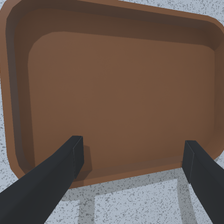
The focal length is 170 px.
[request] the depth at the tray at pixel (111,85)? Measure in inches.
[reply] 5.4 inches.
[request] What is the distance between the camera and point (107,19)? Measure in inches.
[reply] 5.2 inches.
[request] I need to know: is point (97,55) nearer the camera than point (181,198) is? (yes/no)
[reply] Yes.
